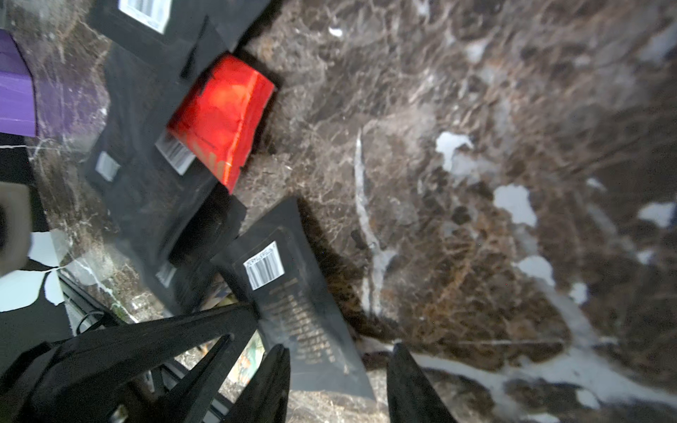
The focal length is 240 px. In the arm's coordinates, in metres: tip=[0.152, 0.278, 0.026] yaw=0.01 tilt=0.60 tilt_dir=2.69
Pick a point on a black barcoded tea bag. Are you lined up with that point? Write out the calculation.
Black barcoded tea bag: at (289, 293)
Where the gripper would land if lowered vertically: (356, 327)
Offset right in the picture ≈ -0.034 m
Offset up in the picture ≈ 0.009 m
Picture right, in the arm's axes = (cos(yaw), sin(yaw)) = (cos(0.01), sin(0.01)) = (1.000, 0.010)
Picture up, in the arm's axes = (-sin(yaw), cos(yaw)) = (-0.010, 1.000)
Move = offset right · picture right + offset up · picture up = -0.034 · (1.000, 0.010) + 0.009 · (-0.010, 1.000) = (-0.034, 0.009) m
Goal = tip + move = (0.152, 0.278) + (-0.034, 0.009) = (0.118, 0.287) m
Distance to move = √((-0.034)² + 0.009²) = 0.035 m
Lined up (within 0.02 m)? 0.035 ≥ 0.02, so no
